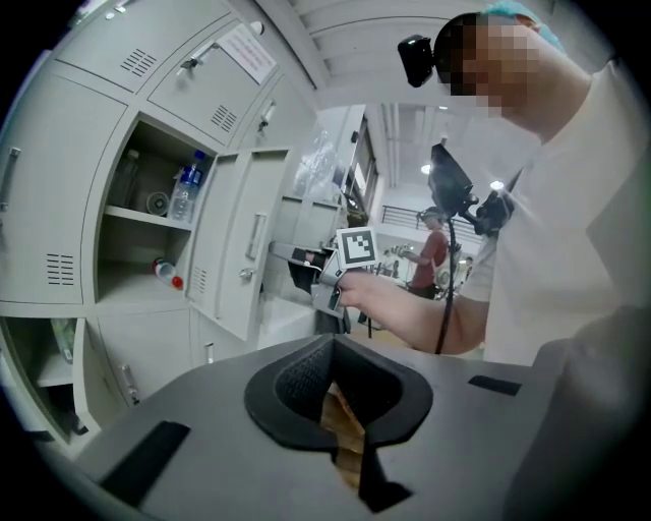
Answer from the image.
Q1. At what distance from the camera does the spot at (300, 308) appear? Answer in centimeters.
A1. 88.0

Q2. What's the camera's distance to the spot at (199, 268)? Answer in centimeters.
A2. 33.8

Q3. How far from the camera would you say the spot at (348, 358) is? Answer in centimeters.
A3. 8.6

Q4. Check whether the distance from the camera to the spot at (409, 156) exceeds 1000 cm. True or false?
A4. false

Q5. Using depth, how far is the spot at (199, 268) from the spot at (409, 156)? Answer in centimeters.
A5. 606.5

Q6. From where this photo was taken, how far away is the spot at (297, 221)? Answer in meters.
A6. 0.596

